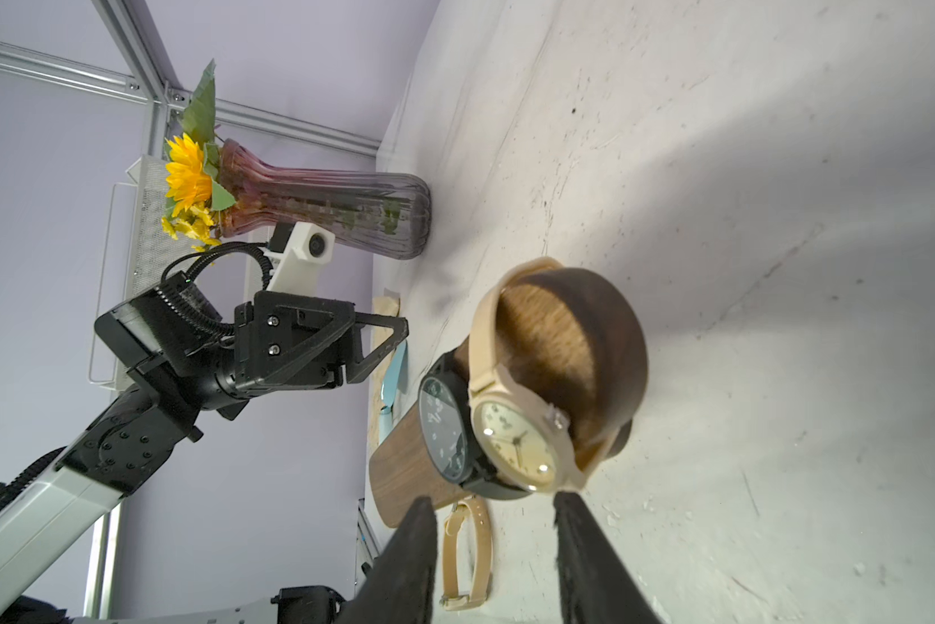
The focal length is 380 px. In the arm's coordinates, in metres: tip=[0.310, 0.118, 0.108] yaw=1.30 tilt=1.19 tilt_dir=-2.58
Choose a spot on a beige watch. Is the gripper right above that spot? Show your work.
Beige watch: at (482, 579)
Spot straight below the gripper: (724, 475)
Gap right in the picture: about -0.188 m
Gap up in the picture: about -0.100 m
Picture right, in the arm's axes = (cos(yaw), sin(yaw)) = (cos(1.30), sin(1.30)) = (0.267, 0.964)
Picture up, in the arm's axes = (-sin(yaw), cos(yaw)) = (-0.964, 0.267)
Move = gap right * picture right + gap up * picture up = -0.188 * (0.267, 0.964) + (-0.100) * (-0.964, 0.267) = (0.046, -0.208) m
New position = tip + move = (0.310, 0.118) + (0.046, -0.208) = (0.356, -0.090) m
Length of the move = sqrt(0.046^2 + (-0.208)^2) = 0.213 m
Lined up (within 0.02 m)? 0.213 >= 0.02, so no
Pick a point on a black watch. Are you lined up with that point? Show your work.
Black watch: at (455, 453)
Spot straight below the gripper: (724, 475)
Gap right in the picture: about -0.042 m
Gap up in the picture: about 0.008 m
Picture right, in the arm's axes = (cos(yaw), sin(yaw)) = (cos(1.30), sin(1.30)) = (0.267, 0.964)
Picture up, in the arm's axes = (-sin(yaw), cos(yaw)) = (-0.964, 0.267)
Move = gap right * picture right + gap up * picture up = -0.042 * (0.267, 0.964) + 0.008 * (-0.964, 0.267) = (-0.019, -0.038) m
New position = tip + move = (0.310, 0.118) + (-0.019, -0.038) = (0.291, 0.080) m
Length of the move = sqrt((-0.019)^2 + (-0.038)^2) = 0.042 m
Lined up (within 0.02 m)? 0.042 >= 0.02, so no
